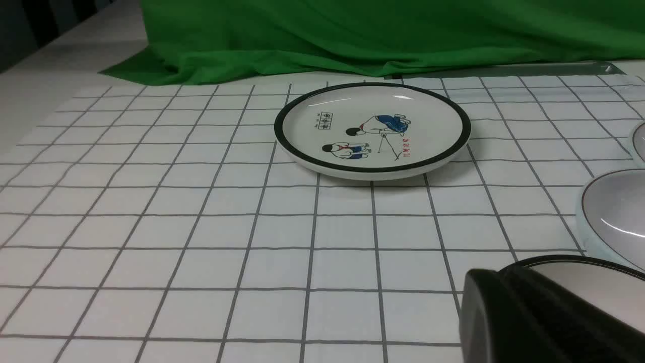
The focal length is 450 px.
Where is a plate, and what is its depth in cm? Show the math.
Location: (364, 131)
Endpoints: (274, 131), (470, 131)
Apparent size = 470 - 274 = 196 px
Actual size ~ 18.4 cm
Distance from the camera = focal length * actual size / apparent size = 450 * 18.4 / 196 = 42.2 cm
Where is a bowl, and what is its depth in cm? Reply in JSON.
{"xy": [610, 210], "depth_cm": 35.4}
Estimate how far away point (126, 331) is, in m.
0.282
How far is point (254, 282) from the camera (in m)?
0.310
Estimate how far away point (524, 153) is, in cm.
43.0
